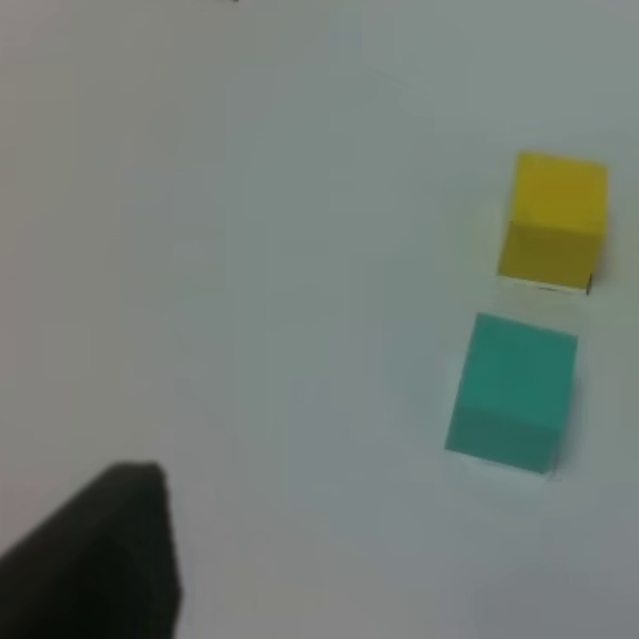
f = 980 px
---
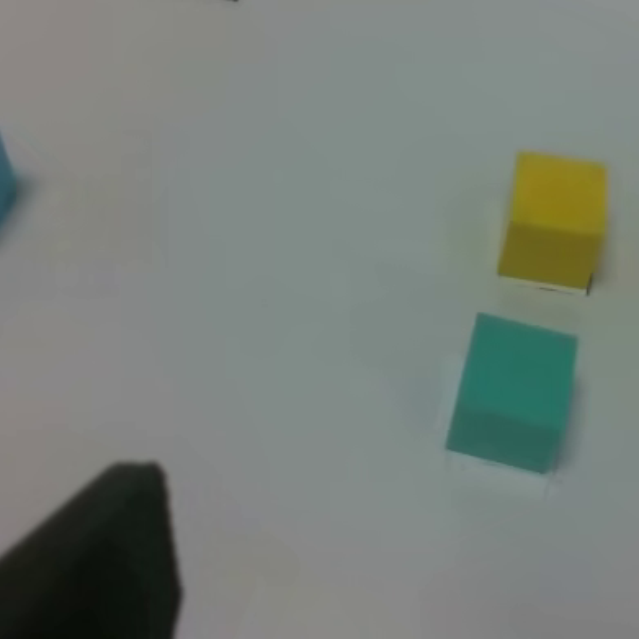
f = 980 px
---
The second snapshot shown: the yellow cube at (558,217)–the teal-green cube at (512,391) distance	8.5 centimeters
